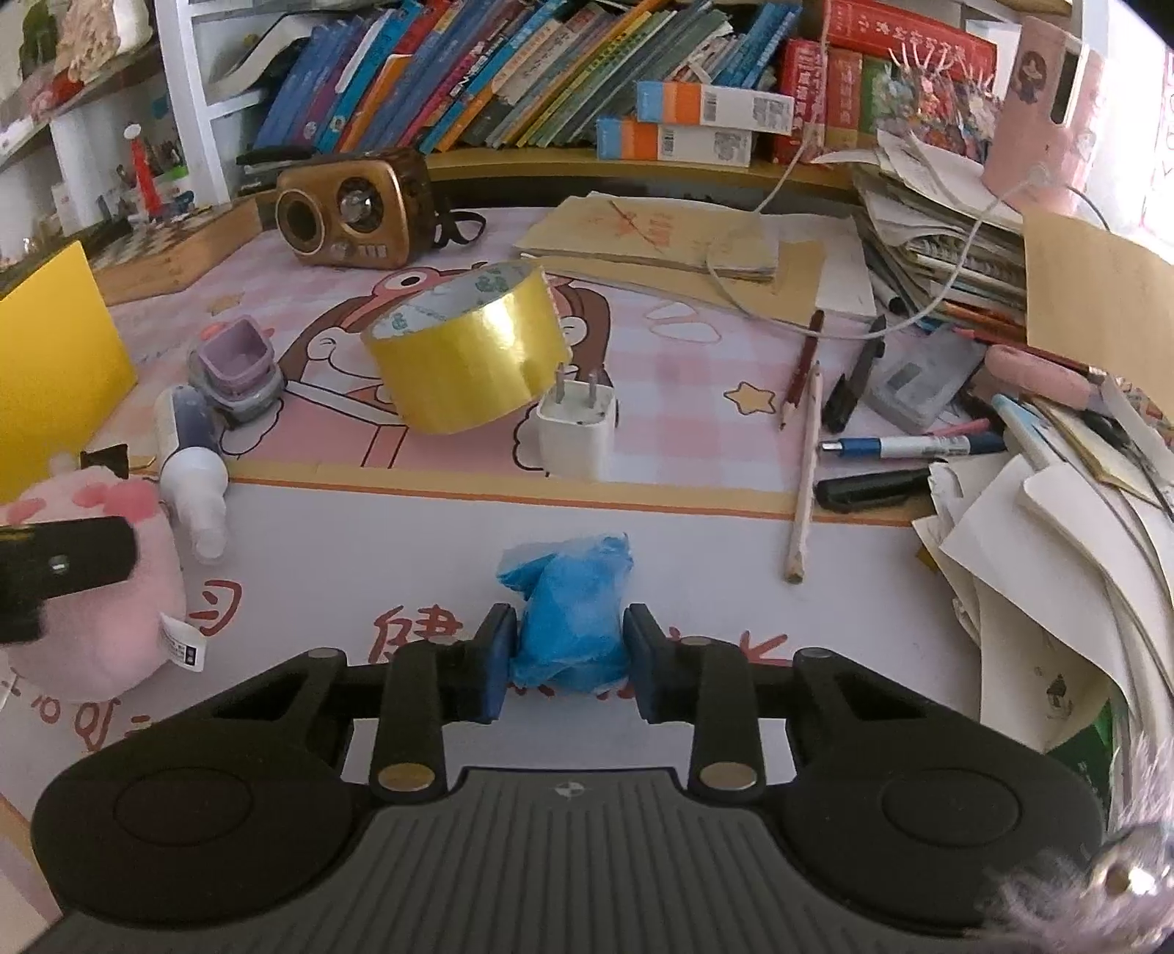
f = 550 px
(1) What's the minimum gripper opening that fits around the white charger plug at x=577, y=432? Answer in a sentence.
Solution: From the image, the width of the white charger plug at x=577, y=432 is estimated at 29 millimetres.
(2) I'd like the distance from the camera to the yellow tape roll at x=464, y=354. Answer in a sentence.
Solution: Relative to the camera, the yellow tape roll at x=464, y=354 sits at a depth of 191 millimetres.
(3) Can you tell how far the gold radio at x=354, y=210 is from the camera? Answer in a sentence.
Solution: In camera coordinates, the gold radio at x=354, y=210 has a depth of 332 millimetres.
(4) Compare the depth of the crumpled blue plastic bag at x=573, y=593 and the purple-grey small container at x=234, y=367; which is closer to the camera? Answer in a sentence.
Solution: Looking at the crumpled blue plastic bag at x=573, y=593 and the purple-grey small container at x=234, y=367, what sits nearer the lens is the crumpled blue plastic bag.
